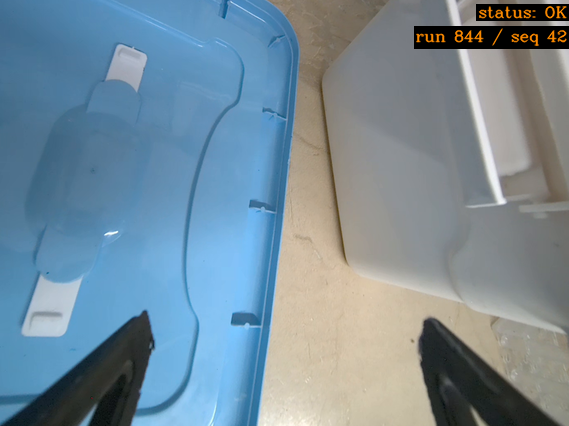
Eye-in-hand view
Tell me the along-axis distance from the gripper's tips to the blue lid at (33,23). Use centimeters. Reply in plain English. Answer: It's 12.7 centimeters.
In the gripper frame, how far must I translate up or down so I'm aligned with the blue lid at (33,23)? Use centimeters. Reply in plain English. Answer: 9.0 centimeters up in the tool frame.
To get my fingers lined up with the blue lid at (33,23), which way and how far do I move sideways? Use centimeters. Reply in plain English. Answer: Maybe 14.8 centimeters left.
